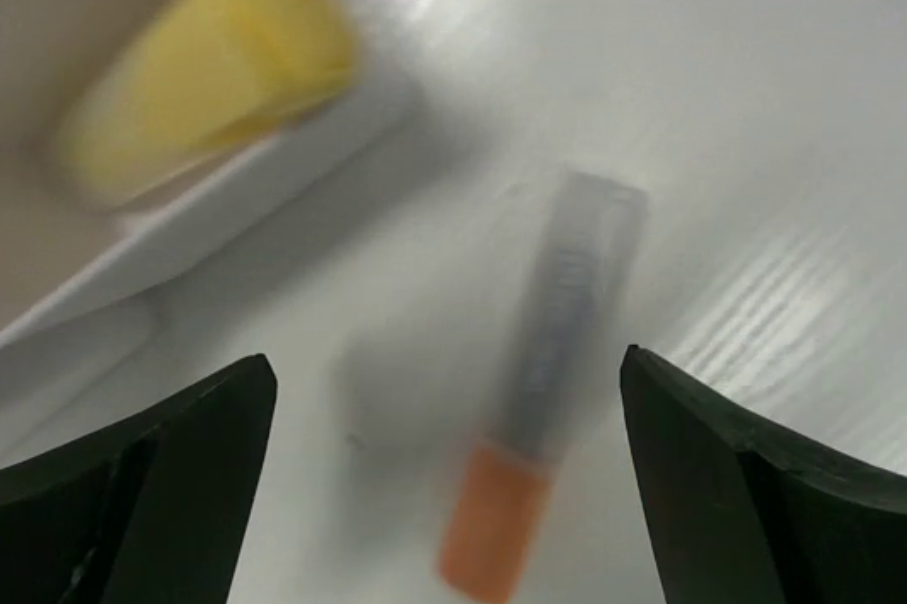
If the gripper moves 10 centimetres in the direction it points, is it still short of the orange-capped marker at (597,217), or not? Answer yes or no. No
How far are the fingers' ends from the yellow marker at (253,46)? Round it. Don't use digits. Eight centimetres
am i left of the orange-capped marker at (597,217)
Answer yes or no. Yes
